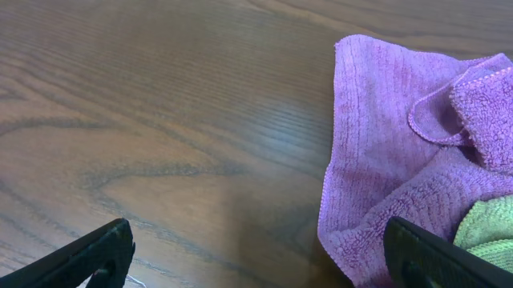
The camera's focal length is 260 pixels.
The left/right displacement of the green cloth seen at 489,228 relative to the tool tip is 5.6 in to the right.
The left/right displacement of the purple cloth seen at 401,152 relative to the tool tip is 4.5 in to the right.
For the fingertips to be even with the purple cloth seen at 401,152, the arm must advance 4.4 in.
For the fingertips to be even with the green cloth seen at 489,228, the arm must advance 1.9 in.
